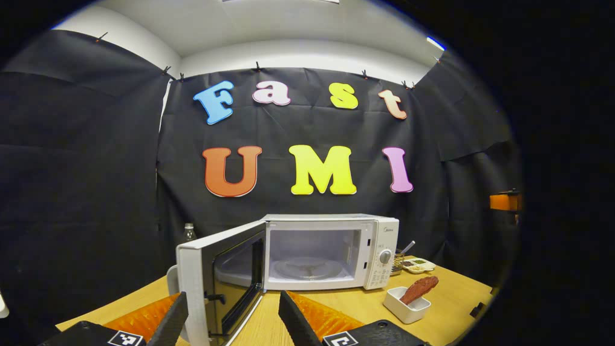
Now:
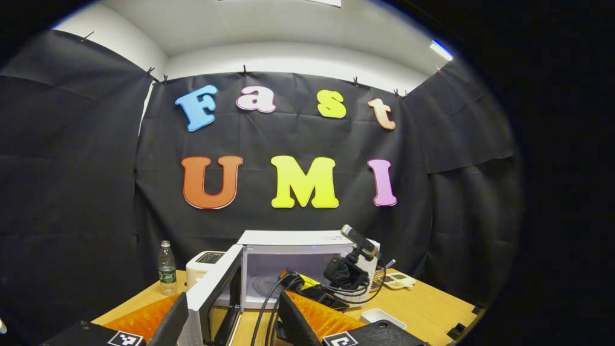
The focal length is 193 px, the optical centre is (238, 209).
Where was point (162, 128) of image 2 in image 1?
[182, 122]
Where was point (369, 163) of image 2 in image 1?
[384, 151]
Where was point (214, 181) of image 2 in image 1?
[235, 170]
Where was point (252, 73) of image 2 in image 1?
[265, 69]
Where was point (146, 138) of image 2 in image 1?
[167, 132]
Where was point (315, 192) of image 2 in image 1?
[333, 179]
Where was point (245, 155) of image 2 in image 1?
[264, 145]
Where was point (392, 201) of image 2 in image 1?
[408, 187]
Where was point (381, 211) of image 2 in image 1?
[398, 197]
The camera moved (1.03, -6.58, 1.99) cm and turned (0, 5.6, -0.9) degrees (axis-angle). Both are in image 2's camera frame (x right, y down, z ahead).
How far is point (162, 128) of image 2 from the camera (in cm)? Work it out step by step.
In image 1: (182, 122)
Lens distortion: too large to triangulate
Depth by eye ≈ 93.2 cm
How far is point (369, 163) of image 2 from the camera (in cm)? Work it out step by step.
In image 1: (384, 151)
Lens distortion: too large to triangulate
Depth by eye ≈ 84.5 cm
